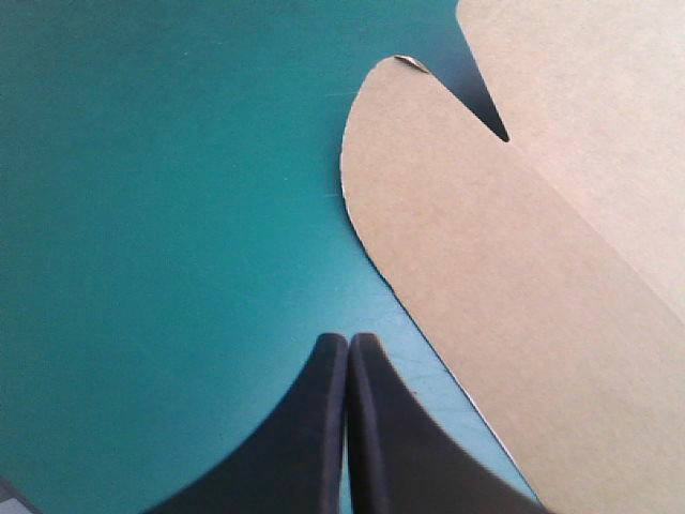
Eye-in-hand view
Question: What is the depth value of the surface at 238,405?
Answer: 266 mm

Question: I'd like the distance from the camera to the surface at 109,462.
Answer: 258 mm

Question: What depth does the camera see the surface at 445,457 at?
Answer: 73 mm

Question: Please verify whether the lens is less than 210 mm from the surface at 322,361. Write 1 for yes and 0 for no.
Answer: 1

Question: Say the depth of the surface at 310,379.
Answer: 95 mm

Question: I need to know: is the surface at 318,446 nearer the camera than the surface at 683,363 is? Write 1 for yes and 0 for no.
Answer: 1

Question: How far off is the surface at 322,361 from the surface at 683,363?
Answer: 243 mm

Question: From the surface at 318,446, how far is the surface at 445,457?
Answer: 18 mm

